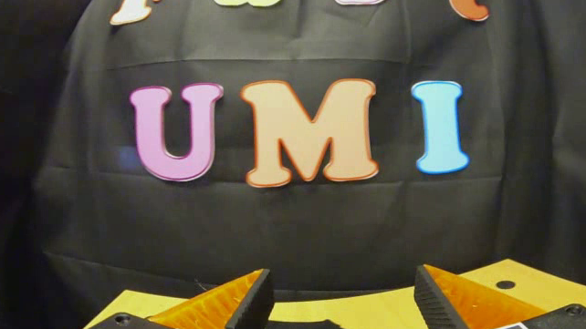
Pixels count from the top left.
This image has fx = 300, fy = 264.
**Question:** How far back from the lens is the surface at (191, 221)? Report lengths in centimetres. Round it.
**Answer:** 73 centimetres from the camera.

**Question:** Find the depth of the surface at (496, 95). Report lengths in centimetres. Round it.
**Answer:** Somewhere near 65 centimetres.

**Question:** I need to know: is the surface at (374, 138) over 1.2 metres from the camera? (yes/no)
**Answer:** No

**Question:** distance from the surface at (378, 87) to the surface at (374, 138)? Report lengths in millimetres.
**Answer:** About 154 millimetres apart.

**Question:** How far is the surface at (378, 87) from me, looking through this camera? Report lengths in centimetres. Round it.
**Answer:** Depth: 71 centimetres.

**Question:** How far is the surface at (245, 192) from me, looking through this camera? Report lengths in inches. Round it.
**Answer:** Close to 29 inches.

